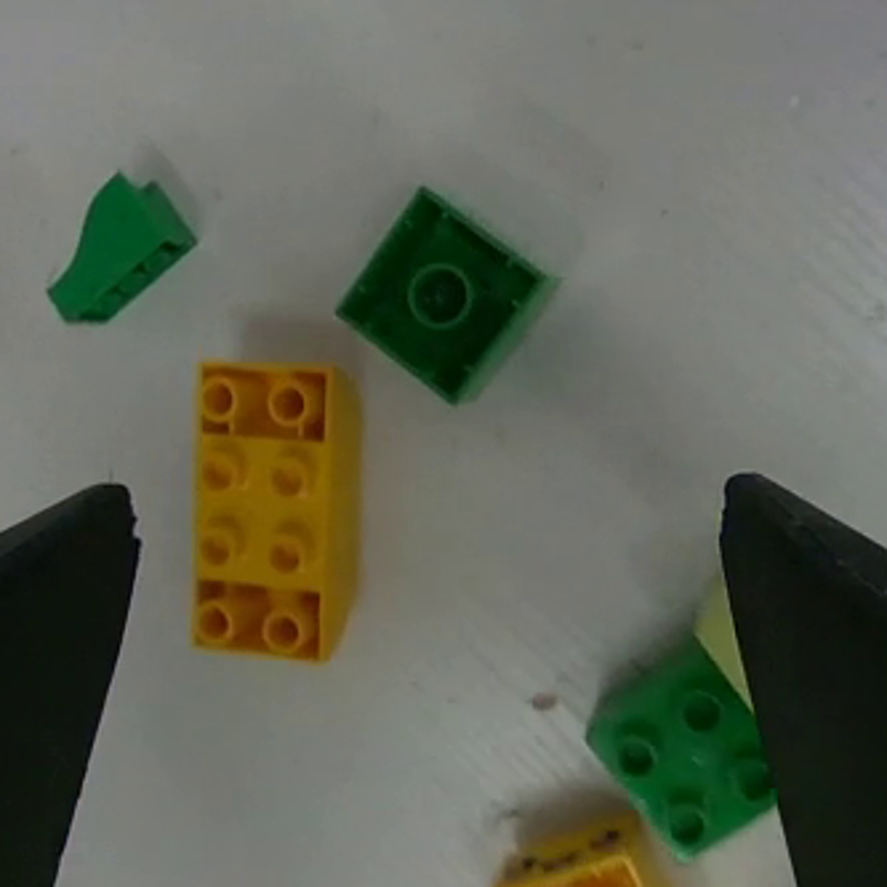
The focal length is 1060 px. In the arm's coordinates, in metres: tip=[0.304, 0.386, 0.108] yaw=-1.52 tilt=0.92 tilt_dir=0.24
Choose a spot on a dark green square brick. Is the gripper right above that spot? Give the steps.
Dark green square brick: at (675, 733)
Going straight down, the gripper lands at: (530, 468)
Gap right in the image: about 0.031 m
Gap up in the image: about -0.050 m
Image right, in the arm's axes = (cos(yaw), sin(yaw)) = (cos(-1.52), sin(-1.52)) = (0.051, -0.999)
Image up, in the arm's axes = (-sin(yaw), cos(yaw)) = (0.999, 0.051)
Move = gap right * image right + gap up * image up = 0.031 * (0.051, -0.999) + (-0.050) * (0.999, 0.051) = (-0.048, -0.034) m
New position = tip + move = (0.304, 0.386) + (-0.048, -0.034) = (0.256, 0.352) m
Distance to move = sqrt((-0.048)^2 + (-0.034)^2) = 0.059 m
Lined up (within 0.02 m)? 0.059 >= 0.02, so no
